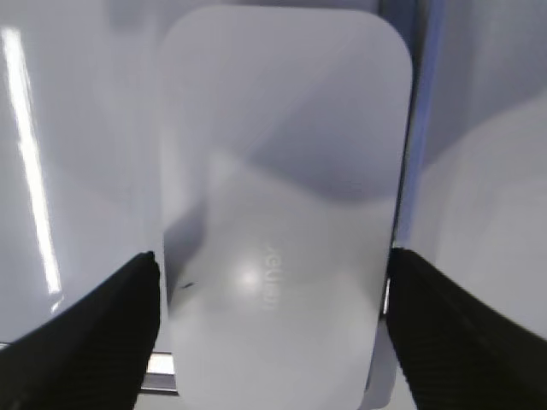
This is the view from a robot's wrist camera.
To point right at the white glossy eraser, I need to shift 0.3 cm to the right and 2.6 cm up.
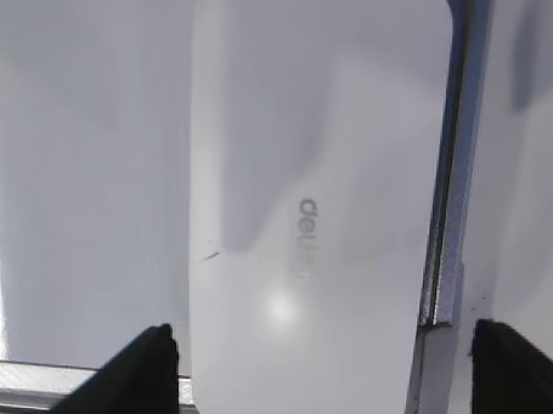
To point right at the white eraser at (314, 199), I need to shift 0.1 cm to the left and 2.0 cm up.
